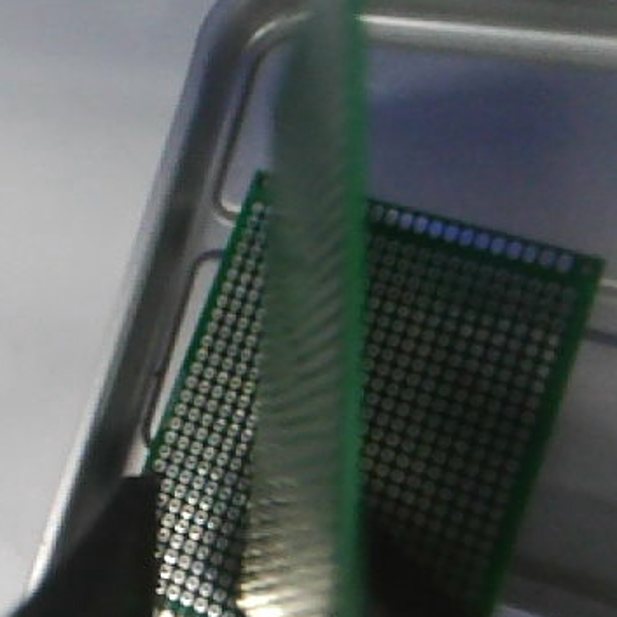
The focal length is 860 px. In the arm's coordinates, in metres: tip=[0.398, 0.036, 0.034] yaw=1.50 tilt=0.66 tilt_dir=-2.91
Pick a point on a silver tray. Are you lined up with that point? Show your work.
Silver tray: at (584, 116)
Going straight down, the gripper lands at: (265, 533)
Error right in the image ~ 0.056 m
Error up in the image ~ 0.066 m
Image right, in the arm's axes = (cos(yaw), sin(yaw)) = (cos(1.50), sin(1.50)) = (0.071, 0.997)
Image up, in the arm's axes = (-sin(yaw), cos(yaw)) = (-0.997, 0.071)
Move = error right * image right + error up * image up = 0.056 * (0.071, 0.997) + 0.066 * (-0.997, 0.071) = (-0.062, 0.061) m
Goal = tip + move = (0.398, 0.036) + (-0.062, 0.061) = (0.336, 0.097) m
Distance to move = sqrt((-0.062)**2 + 0.061**2) = 0.087 m
Lined up (within 0.02 m)? 0.087 >= 0.02, so no
